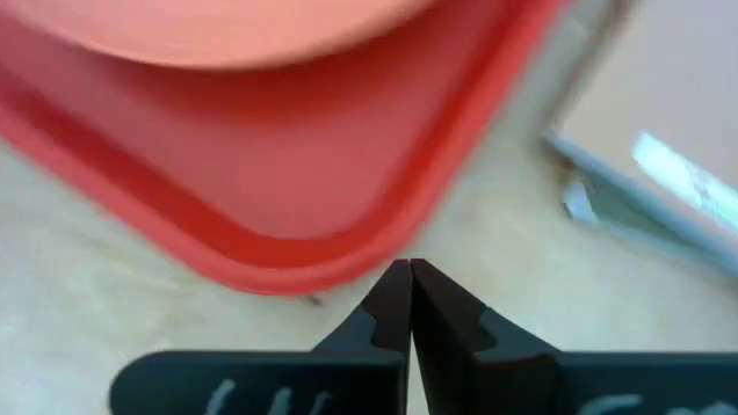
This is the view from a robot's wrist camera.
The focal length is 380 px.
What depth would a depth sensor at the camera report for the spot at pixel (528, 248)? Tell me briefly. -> Estimated at 16.2cm.
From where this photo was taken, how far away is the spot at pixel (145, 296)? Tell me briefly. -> It's roughly 15.6cm from the lens.
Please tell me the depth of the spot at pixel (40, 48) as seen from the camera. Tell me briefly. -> The camera is 16.6cm from the spot at pixel (40, 48).
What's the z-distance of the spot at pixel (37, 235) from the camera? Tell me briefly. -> Close to 15.8cm.
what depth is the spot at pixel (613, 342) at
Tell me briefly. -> 15.8cm or so.
